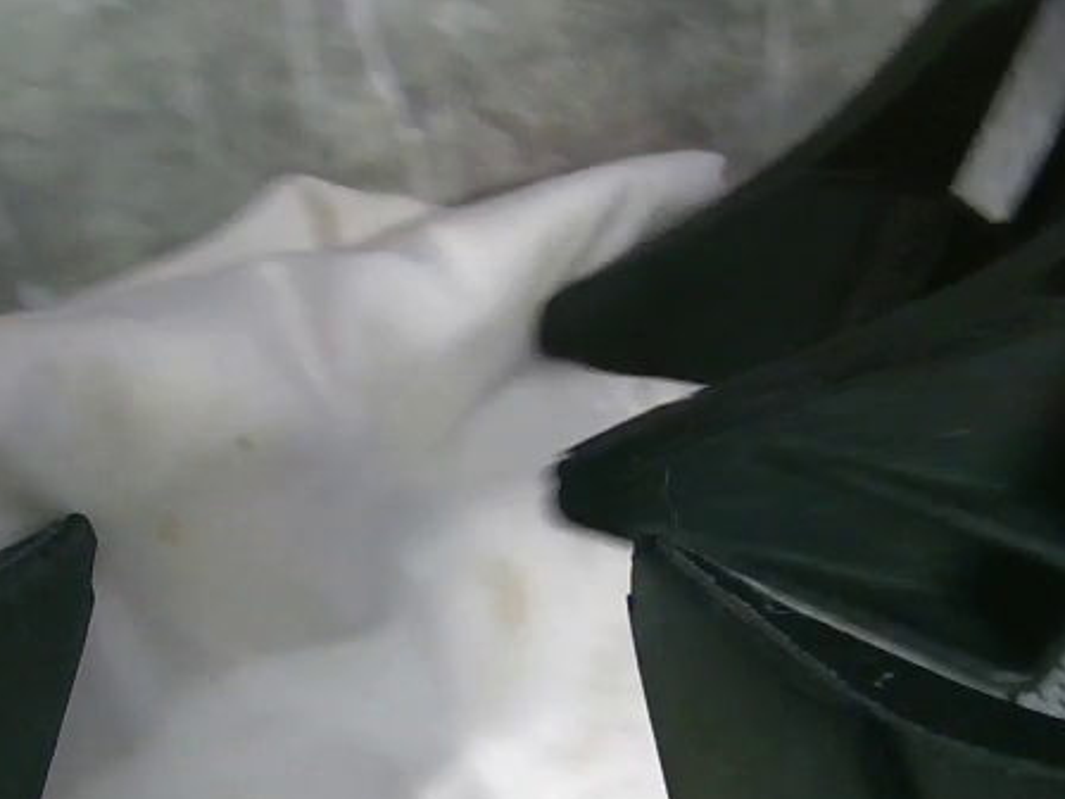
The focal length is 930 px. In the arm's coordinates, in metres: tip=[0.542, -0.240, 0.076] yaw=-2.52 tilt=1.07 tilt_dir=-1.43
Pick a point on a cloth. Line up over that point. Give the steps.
Cloth: pixel (355, 771)
Going straight down, the gripper lands at: (261, 535)
Gap right in the image ≈ 0.022 m
Gap up in the image ≈ -0.049 m
Image right, in the arm's axes = (cos(yaw), sin(yaw)) = (cos(-2.52), sin(-2.52)) = (-0.813, -0.582)
Image up, in the arm's axes = (-sin(yaw), cos(yaw)) = (0.582, -0.813)
Move = gap right × image right + gap up × image up = 0.022 × (-0.813, -0.582) + (-0.049) × (0.582, -0.813) = (-0.046, 0.027) m
Target = tip + move = (0.542, -0.240) + (-0.046, 0.027) = (0.496, -0.213) m
Distance to move = √((-0.046)² + 0.027²) = 0.053 m
Lined up already (within 0.02 m)? 0.053 ≥ 0.02, so no
